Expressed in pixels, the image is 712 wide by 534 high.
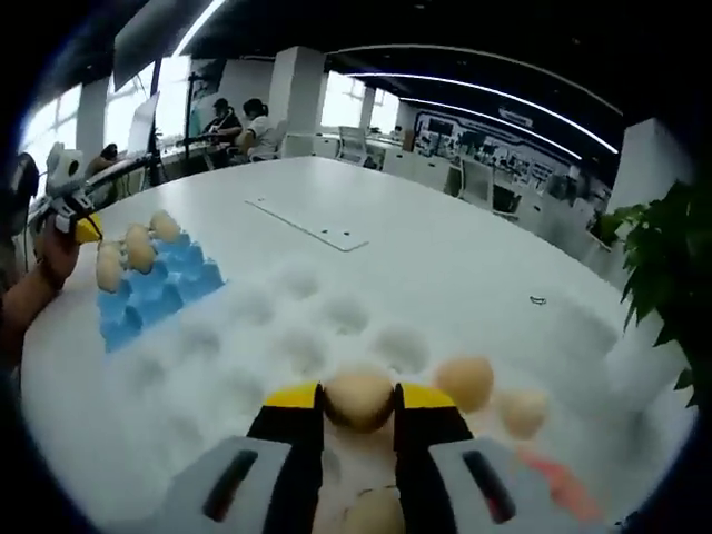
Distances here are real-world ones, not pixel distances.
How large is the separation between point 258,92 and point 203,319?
201.78 inches

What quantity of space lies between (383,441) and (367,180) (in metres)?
0.717

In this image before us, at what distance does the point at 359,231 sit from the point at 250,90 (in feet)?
16.134

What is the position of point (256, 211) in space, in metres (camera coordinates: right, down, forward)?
(-0.194, -0.121, 0.400)

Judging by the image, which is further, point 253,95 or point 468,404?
point 253,95

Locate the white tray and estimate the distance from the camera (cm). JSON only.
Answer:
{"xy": [333, 335], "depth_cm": 16.5}

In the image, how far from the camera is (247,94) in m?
3.096

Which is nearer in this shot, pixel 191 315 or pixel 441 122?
pixel 191 315

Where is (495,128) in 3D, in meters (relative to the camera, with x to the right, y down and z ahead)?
(3.350, -3.643, 4.200)

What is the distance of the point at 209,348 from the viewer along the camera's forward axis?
132 millimetres

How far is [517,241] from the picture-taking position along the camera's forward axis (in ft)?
1.643

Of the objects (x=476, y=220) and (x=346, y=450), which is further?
(x=476, y=220)

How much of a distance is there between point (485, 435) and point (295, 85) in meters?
4.627

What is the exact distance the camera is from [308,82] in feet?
10.200

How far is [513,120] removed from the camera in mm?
3778

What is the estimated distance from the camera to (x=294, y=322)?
168 mm

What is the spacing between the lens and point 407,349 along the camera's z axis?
162 millimetres

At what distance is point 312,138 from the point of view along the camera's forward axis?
9.949 feet
